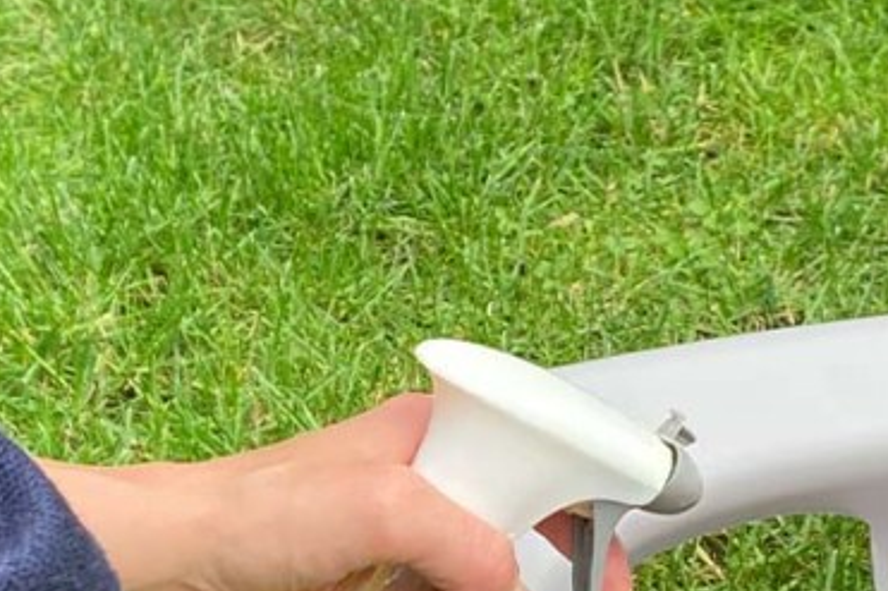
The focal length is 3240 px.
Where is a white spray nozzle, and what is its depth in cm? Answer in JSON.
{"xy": [546, 453], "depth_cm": 101.2}
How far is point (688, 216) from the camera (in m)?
1.49
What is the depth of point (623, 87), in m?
1.53
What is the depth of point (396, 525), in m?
1.01
